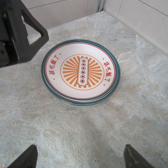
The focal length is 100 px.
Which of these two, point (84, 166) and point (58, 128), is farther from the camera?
point (58, 128)

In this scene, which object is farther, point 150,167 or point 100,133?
point 100,133

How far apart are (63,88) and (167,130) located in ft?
0.808

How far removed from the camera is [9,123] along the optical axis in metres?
0.203

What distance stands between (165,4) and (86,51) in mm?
298

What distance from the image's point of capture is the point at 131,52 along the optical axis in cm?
36.5

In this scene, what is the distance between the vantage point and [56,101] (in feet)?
0.790

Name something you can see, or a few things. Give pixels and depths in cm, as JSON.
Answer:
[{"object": "sunburst plates", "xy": [80, 70], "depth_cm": 25.9}, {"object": "tabletop", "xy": [15, 120], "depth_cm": 20.8}]

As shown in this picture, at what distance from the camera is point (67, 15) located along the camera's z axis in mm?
477

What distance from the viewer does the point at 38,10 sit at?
39.2 cm

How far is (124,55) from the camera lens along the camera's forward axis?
353 millimetres

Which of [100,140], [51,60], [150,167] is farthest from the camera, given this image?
[51,60]

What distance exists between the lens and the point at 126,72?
316 mm

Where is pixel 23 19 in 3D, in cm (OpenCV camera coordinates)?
(-7.7, -7.6, 13.2)

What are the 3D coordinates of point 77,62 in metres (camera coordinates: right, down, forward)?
(-0.018, -0.051, 0.273)

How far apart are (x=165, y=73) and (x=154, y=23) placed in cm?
18.7

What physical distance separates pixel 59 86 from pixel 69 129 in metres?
0.089

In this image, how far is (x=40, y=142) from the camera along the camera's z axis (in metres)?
0.191
